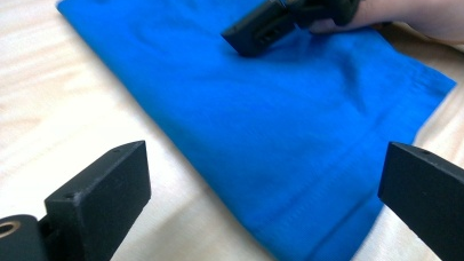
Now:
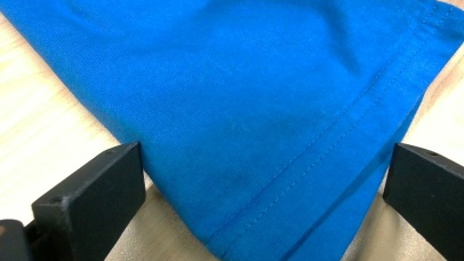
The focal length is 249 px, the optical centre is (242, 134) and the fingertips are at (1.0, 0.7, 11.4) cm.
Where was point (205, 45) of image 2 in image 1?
[246, 78]
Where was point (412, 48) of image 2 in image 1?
[407, 99]
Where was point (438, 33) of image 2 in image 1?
[426, 90]
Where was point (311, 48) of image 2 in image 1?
[328, 91]
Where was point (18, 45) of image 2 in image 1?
[88, 59]
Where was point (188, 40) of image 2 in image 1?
[232, 72]
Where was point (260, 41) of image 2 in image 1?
[291, 83]
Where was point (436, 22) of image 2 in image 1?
[425, 81]
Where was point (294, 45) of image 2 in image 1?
[318, 88]
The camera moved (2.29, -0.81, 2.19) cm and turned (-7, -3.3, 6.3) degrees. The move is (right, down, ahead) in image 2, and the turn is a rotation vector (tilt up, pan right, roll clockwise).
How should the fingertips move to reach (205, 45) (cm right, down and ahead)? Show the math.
In image 1: (246, 78)
Lens distortion: small
Without the rotation = (246, 78) rotated by (7, 3.3, -6.3) degrees = (253, 44)
Parallax in x = 253 - 205 = 48 px
Pixels from centre = 253 - 242 = 11 px
Depth = (focal length * move right - pixels from centre * move ahead) / parallax = (249 * 2.29 - 11 * 2.19) / 48 = (570.21 - 24.09) / 48 = 546.12 / 48 = 11.4 cm
Right of the camera = (x - centre x) * depth / focal length = (205 - 242) * 11.4 / 249 = -1.7 cm
Down from the camera = (y - centre y) * depth / focal length = (45 - 134) * 11.4 / 249 = -4.1 cm
From the fingertips = (right, down, depth) - fingertips = (-1.7, -4.1, 11.4) - (1.0, 0.7, 11.4) = (-2.7, -4.8, 0.0) cm
Would the fingertips close on that exact spot? no
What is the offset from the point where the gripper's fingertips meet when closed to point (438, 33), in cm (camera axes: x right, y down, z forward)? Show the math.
In image 1: (426, 90)
Lens distortion: small
Without the rotation = (426, 90) rotated by (7, 3.3, -6.3) degrees = (448, 32)
Parallax in x = 448 - 438 = 10 px
Pixels from centre = 448 - 242 = 206 px
Depth = (focal length * move right - pixels from centre * move ahead) / parallax = (249 * 2.29 - 206 * 2.19) / 10 = (570.21 - 451.14) / 10 = 119.07 / 10 = 11.9 cm
Right of the camera = (x - centre x) * depth / focal length = (438 - 242) * 11.9 / 249 = 9.4 cm
Down from the camera = (y - centre y) * depth / focal length = (33 - 134) * 11.9 / 249 = -4.8 cm
From the fingertips = (right, down, depth) - fingertips = (9.4, -4.8, 11.9) - (1.0, 0.7, 11.4) = (8.4, -5.5, 0.5) cm
Would the fingertips close on that exact spot? no
